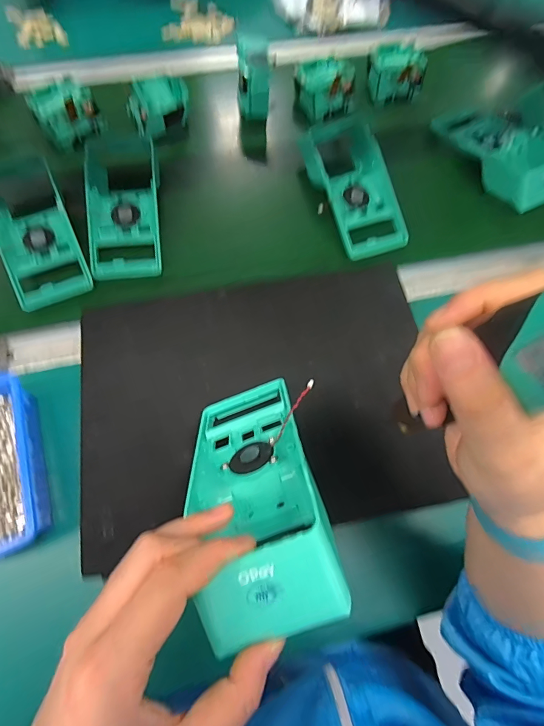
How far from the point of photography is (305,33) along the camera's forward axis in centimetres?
61.6

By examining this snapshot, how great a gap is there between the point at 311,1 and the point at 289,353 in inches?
24.59

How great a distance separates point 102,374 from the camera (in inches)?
14.52

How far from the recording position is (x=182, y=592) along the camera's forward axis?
0.177 metres

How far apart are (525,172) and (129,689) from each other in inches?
27.36

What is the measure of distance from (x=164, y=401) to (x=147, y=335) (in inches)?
2.83

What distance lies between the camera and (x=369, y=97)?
1.844 ft

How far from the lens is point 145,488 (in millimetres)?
332

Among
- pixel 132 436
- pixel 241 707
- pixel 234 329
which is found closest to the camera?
pixel 241 707

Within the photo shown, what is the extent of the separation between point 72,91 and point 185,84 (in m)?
0.148

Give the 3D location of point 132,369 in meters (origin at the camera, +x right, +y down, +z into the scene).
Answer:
(-0.136, 0.006, 0.371)

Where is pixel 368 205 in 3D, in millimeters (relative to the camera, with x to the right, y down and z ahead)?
(123, -201, 488)

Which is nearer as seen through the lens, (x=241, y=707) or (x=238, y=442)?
(x=241, y=707)

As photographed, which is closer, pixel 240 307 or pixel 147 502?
pixel 147 502

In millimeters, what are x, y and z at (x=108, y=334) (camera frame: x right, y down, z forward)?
(-166, -29, 384)

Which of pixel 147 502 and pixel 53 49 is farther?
pixel 53 49

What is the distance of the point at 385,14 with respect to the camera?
0.625 meters

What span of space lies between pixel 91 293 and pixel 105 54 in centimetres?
46.1

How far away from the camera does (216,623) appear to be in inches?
8.14

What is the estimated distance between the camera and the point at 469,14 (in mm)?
799

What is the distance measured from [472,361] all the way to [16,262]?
464 millimetres

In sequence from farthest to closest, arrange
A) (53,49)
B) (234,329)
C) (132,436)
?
1. (53,49)
2. (234,329)
3. (132,436)

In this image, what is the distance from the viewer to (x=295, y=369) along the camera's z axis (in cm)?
39.2
